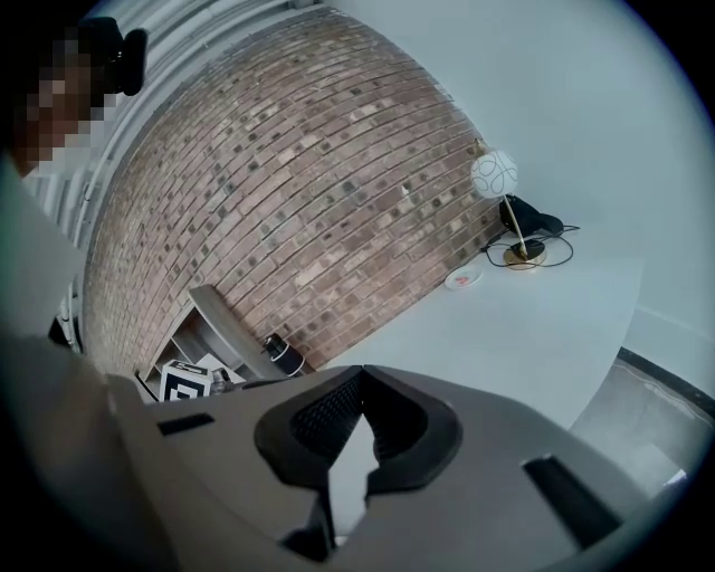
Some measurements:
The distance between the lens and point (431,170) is 22.5 inches.
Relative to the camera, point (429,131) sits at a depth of 21.0 inches.
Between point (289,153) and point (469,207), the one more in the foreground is point (289,153).
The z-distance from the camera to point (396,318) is 26.5 inches.
